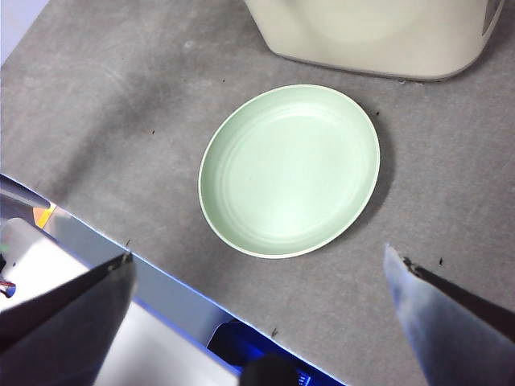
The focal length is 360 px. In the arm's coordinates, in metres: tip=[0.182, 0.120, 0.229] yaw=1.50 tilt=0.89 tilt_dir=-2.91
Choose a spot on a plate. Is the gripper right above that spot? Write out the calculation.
Plate: pixel (290, 169)
Spot straight below the gripper: (347, 329)
Offset right in the image ~ -0.044 m
Offset up in the image ~ 0.162 m
Image right, in the arm's axes = (cos(yaw), sin(yaw)) = (cos(1.50), sin(1.50)) = (0.071, 0.997)
Image up, in the arm's axes = (-sin(yaw), cos(yaw)) = (-0.997, 0.071)
Move = offset right * image right + offset up * image up = -0.044 * (0.071, 0.997) + 0.162 * (-0.997, 0.071) = (-0.165, -0.032) m
New position = tip + move = (0.182, 0.120) + (-0.165, -0.032) = (0.017, 0.088) m
Distance to move = sqrt((-0.165)**2 + (-0.032)**2) = 0.168 m
Lined up (within 0.02 m)? 0.168 >= 0.02, so no
